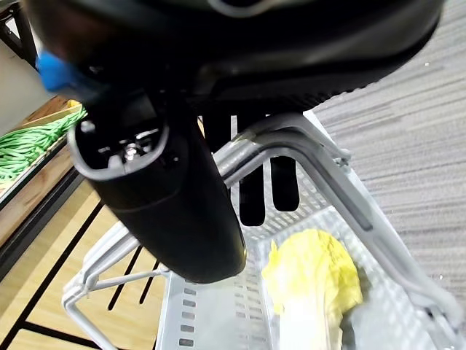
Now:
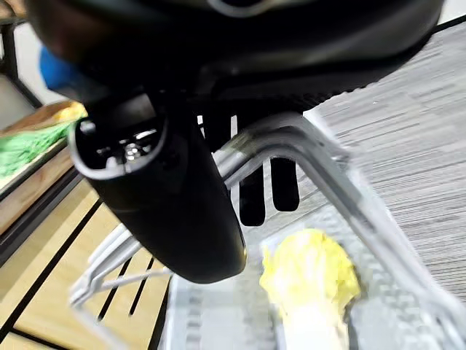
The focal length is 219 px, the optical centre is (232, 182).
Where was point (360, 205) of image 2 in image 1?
moved
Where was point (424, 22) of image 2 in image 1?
on the gripper
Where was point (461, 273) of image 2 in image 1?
out of view
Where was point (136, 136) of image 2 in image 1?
on the gripper
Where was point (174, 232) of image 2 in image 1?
on the gripper
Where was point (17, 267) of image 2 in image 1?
[25, 268]
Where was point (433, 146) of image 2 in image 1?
out of view
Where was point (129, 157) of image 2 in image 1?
on the gripper
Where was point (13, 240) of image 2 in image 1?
[18, 243]
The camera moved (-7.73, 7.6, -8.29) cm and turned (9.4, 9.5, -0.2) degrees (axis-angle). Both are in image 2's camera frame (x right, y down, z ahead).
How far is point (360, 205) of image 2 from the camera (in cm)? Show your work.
In image 1: it moved, so can't triangulate
Depth by eye ≈ 9.6 cm
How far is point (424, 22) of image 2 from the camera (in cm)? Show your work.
In image 1: it moves with the camera, so can't triangulate
Depth by eye ≈ 5.0 cm
